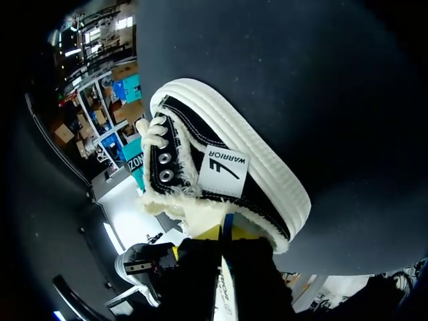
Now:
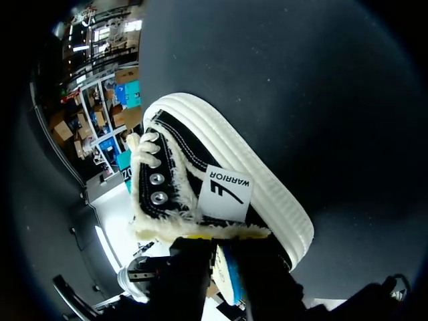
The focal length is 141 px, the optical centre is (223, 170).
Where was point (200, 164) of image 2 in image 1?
[204, 140]
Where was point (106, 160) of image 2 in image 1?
[110, 157]
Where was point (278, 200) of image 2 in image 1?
[280, 170]
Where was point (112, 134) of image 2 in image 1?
[113, 130]
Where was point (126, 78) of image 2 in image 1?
[124, 74]
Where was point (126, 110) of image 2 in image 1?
[125, 105]
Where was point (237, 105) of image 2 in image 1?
[236, 85]
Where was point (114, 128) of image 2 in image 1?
[115, 124]
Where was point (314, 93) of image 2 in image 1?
[305, 69]
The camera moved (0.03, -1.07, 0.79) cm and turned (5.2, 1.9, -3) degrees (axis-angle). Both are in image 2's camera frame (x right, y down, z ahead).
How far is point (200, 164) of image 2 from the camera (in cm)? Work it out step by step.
In image 1: (204, 140)
Lens distortion: small
With the camera's turn undone = (204, 140) rotated by (-5.2, -1.9, 3) degrees = (201, 152)
Disparity in y = 152 − 164 = -12 px
Pixels from centre = 152 − 170 = -18 px
Depth = (focal length × move down − pixels from centre × move ahead) ÷ disparity = (141 × (-1.07) − (-18) × 0.79) ÷ (-12) = (-150.87 − (-14.22)) ÷ (-12) = -136.65 ÷ (-12) = 11.4 cm
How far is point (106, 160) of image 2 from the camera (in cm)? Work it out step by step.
In image 1: (110, 157)
Lens distortion: too large to triangulate
Depth by eye ≈ 251.1 cm
